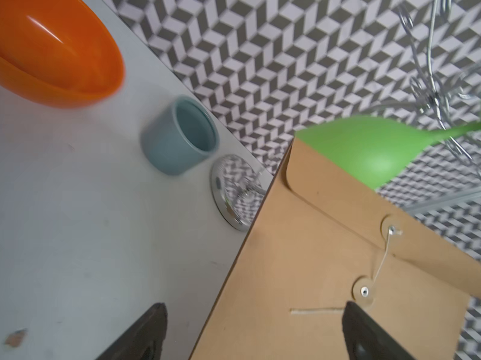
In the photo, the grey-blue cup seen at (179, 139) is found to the left of the gripper.
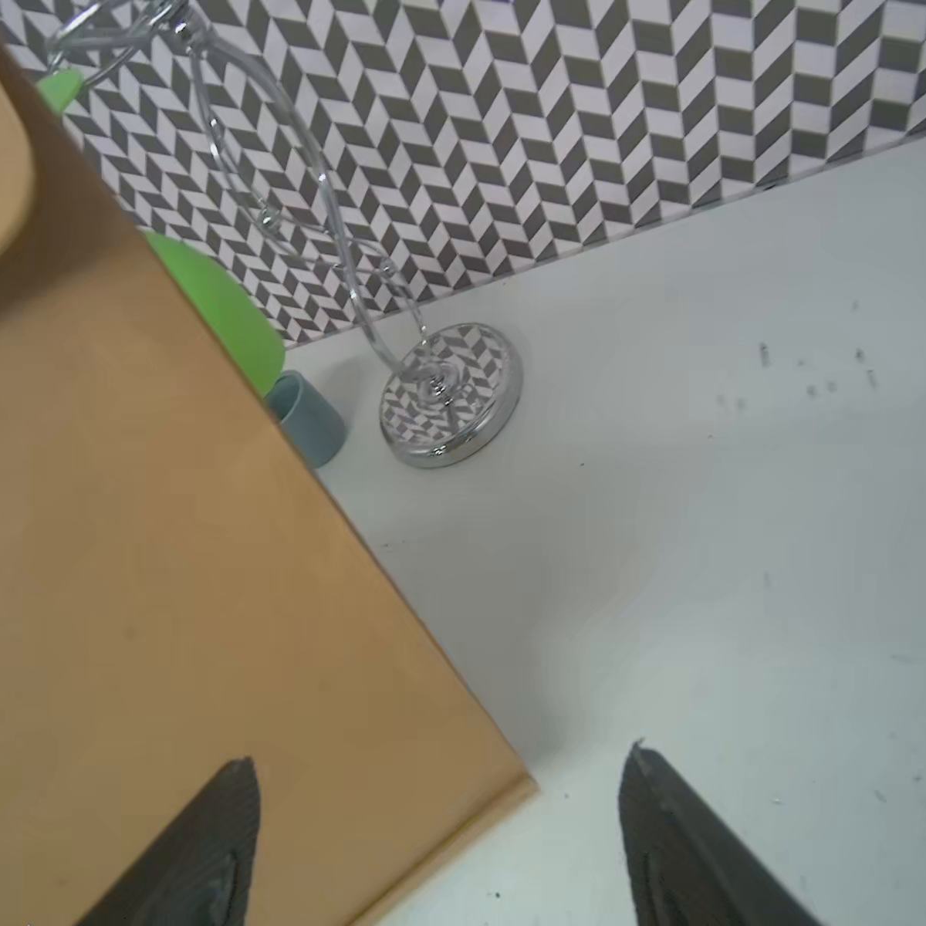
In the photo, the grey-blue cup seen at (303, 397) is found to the left of the gripper.
